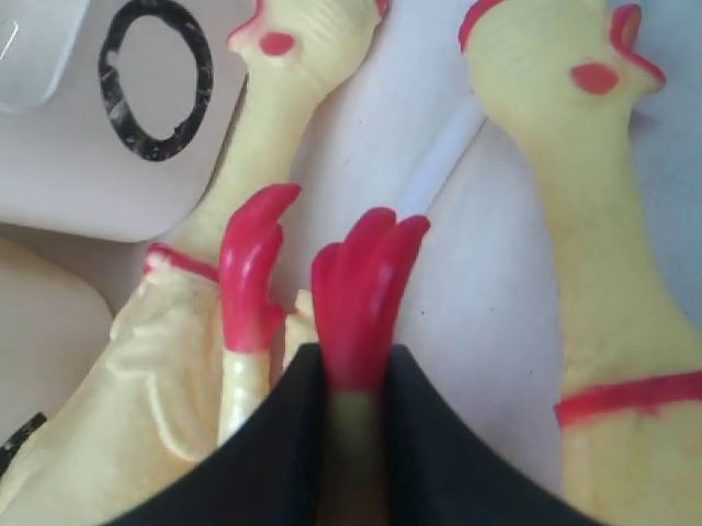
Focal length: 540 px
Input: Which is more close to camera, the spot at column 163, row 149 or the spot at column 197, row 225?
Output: spot at column 197, row 225
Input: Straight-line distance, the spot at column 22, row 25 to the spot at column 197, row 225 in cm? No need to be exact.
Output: 8
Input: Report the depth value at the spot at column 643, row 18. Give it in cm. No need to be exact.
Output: 19
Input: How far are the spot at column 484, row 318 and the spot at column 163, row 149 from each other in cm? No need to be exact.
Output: 15
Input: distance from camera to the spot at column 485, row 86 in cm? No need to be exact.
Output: 18
